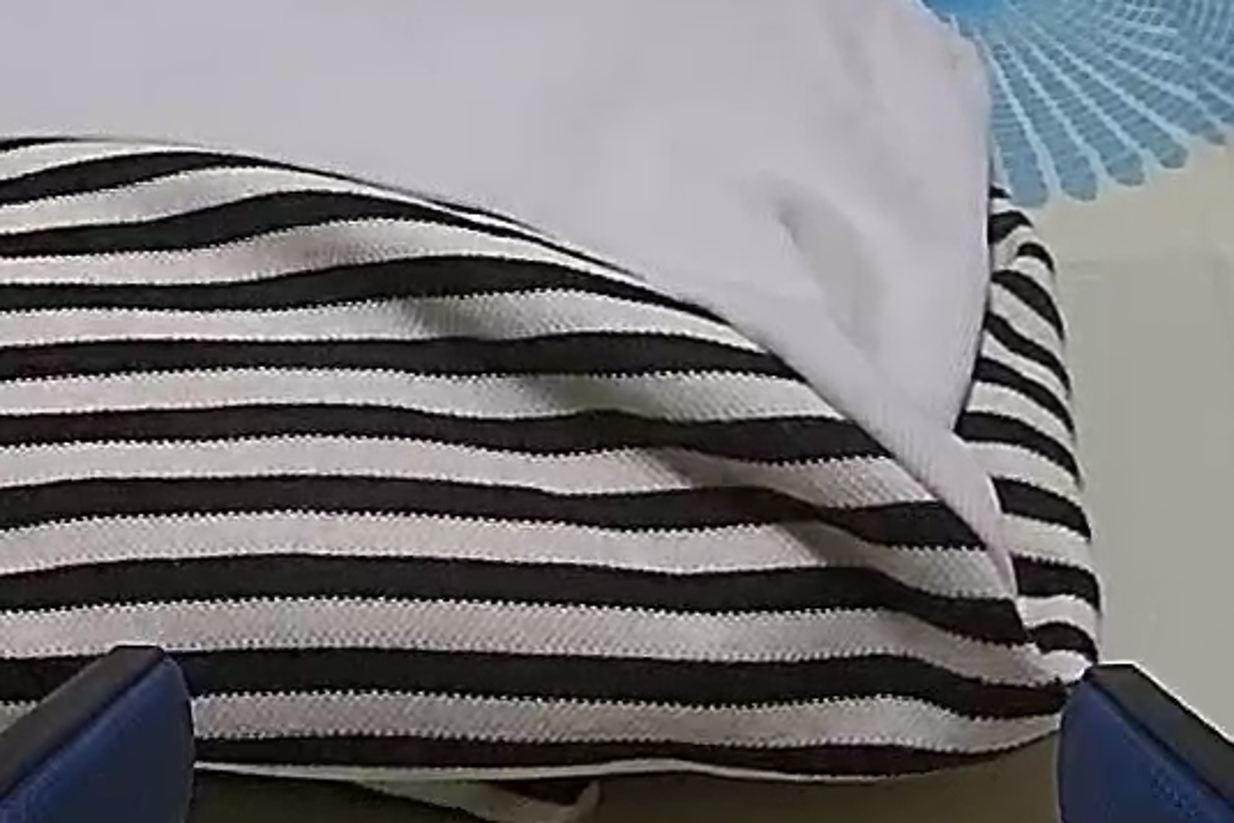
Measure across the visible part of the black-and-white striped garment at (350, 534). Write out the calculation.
True size: about 10.5 cm
Opposite edges: (339, 774), (368, 187)
Size in the image = sqrt((368 - 339)^2 + (774 - 187)^2) = 588 px
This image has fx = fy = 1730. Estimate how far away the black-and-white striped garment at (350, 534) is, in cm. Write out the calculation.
Distance = focal length * true size / size in the image = 1730 * 10.5 / 588 = 30.9 cm
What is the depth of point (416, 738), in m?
0.275
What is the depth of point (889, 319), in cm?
32.5
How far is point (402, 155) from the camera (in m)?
0.330
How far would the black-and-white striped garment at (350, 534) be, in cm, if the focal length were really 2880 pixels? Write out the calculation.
Distance = focal length * true size / size in the image = 2880 * 10.5 / 588 = 51.4 cm
